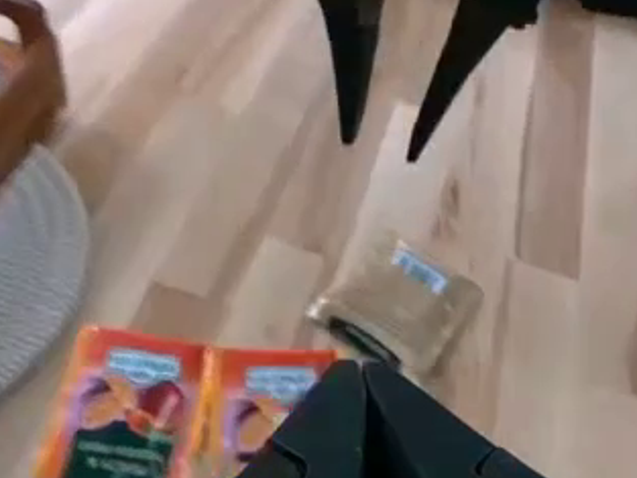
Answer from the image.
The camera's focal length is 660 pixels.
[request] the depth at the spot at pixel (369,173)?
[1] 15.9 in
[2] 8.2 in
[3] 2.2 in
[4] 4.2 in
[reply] 1
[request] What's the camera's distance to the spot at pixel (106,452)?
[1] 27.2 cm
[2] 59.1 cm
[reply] 1
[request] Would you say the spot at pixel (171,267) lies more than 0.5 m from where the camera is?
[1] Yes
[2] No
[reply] 2
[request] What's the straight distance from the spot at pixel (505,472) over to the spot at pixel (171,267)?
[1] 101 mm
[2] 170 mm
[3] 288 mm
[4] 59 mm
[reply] 3
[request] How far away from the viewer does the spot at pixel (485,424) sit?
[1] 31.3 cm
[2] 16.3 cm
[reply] 1
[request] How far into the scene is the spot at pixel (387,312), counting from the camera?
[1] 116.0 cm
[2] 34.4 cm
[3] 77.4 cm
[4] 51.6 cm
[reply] 2
